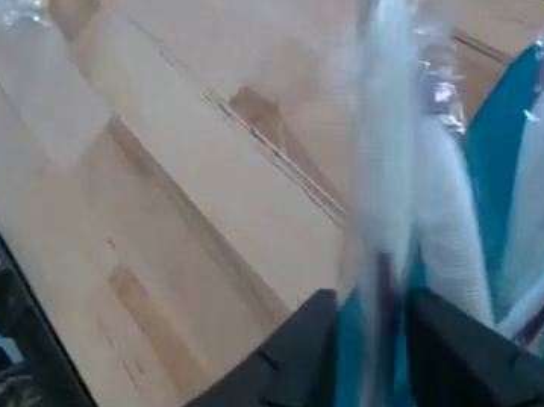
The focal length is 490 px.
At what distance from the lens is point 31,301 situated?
261 millimetres

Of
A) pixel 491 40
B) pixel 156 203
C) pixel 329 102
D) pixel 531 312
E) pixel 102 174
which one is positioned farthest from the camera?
pixel 102 174

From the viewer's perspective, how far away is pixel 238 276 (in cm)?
20.6

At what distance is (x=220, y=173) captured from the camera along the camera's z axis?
22.7cm

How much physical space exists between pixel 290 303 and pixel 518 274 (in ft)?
0.35

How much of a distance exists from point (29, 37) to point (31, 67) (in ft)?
0.08

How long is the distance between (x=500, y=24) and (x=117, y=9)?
216mm

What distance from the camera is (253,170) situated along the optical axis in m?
0.22

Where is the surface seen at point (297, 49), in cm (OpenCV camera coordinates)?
(1.2, -7.0, 22.6)

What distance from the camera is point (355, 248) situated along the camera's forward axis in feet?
0.60

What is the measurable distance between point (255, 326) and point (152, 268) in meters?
0.06

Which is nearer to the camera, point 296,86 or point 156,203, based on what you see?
point 296,86

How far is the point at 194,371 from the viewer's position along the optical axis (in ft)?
0.67

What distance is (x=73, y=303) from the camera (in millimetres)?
248

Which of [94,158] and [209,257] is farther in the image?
[94,158]

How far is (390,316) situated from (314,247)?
3.74 inches

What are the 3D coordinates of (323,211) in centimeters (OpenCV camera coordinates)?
(2.1, 0.3, 19.5)

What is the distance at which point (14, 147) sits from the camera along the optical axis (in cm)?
30.8

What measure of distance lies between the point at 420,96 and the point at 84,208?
0.21m

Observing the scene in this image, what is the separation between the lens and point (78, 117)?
288 millimetres

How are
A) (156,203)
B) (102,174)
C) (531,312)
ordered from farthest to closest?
1. (102,174)
2. (156,203)
3. (531,312)

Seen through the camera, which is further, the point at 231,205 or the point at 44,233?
the point at 44,233

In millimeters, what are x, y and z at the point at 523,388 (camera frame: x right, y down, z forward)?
(32, 23, 57)
